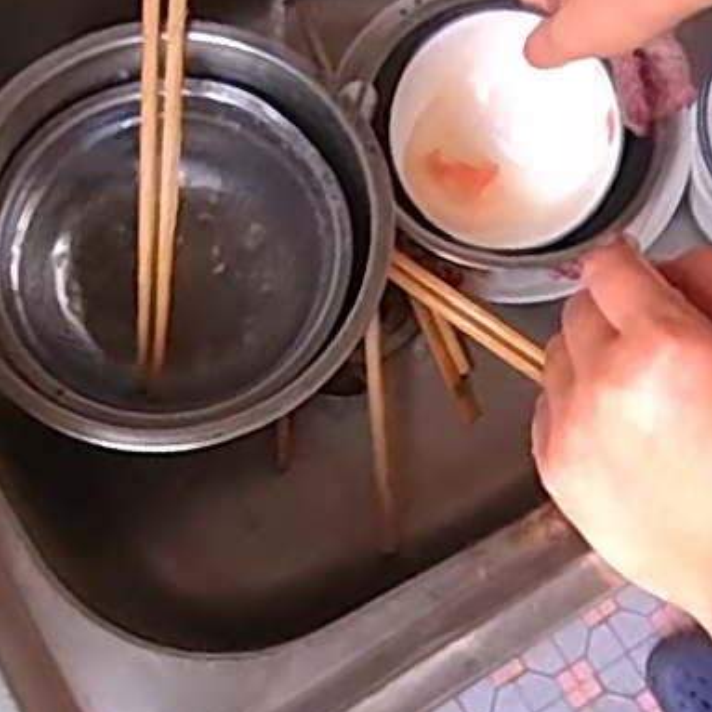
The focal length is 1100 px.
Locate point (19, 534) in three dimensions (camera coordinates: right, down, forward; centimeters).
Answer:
(-12.3, 6.5, 40.2)

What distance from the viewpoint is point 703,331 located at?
342 millimetres

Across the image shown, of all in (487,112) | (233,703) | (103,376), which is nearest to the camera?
(233,703)

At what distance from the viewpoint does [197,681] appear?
1.273 feet

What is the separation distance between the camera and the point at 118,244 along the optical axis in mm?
535

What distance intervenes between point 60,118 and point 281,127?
0.100 m

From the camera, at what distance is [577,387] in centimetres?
36.1

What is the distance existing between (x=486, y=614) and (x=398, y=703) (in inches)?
1.75

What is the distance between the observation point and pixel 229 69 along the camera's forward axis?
0.504m

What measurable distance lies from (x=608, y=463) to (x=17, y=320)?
261mm

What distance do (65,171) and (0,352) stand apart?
0.094 m

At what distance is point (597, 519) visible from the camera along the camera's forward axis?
1.210 feet

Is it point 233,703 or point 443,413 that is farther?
point 443,413

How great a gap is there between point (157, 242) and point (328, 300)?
91 mm

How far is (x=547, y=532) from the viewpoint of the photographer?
406 millimetres

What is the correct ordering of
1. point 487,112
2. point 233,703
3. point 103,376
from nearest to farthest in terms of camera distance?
point 233,703 → point 103,376 → point 487,112

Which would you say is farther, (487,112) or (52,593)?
(487,112)

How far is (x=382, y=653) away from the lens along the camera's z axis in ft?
1.265

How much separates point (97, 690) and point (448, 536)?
229 mm

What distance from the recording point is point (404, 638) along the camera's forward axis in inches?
15.26

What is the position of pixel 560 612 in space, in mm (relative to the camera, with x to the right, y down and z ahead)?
(70, 88, 380)

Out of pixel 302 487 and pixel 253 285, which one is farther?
pixel 302 487

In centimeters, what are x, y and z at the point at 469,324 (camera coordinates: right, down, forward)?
(5.8, -1.6, 56.4)
